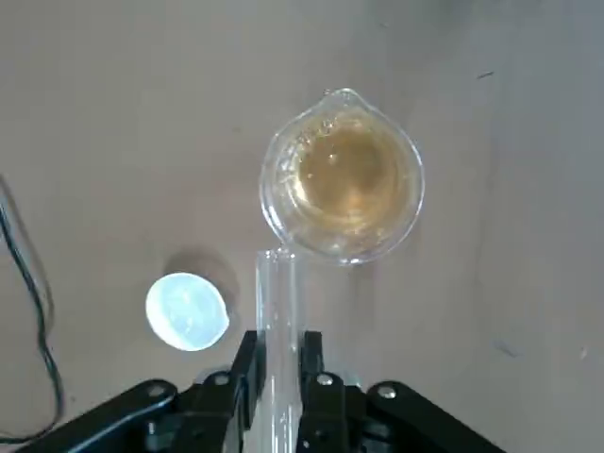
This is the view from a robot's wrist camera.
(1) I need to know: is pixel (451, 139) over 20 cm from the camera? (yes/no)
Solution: yes
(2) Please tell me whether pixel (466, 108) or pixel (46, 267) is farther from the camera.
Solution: pixel (46, 267)
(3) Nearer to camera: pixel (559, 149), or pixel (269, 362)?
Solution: pixel (269, 362)
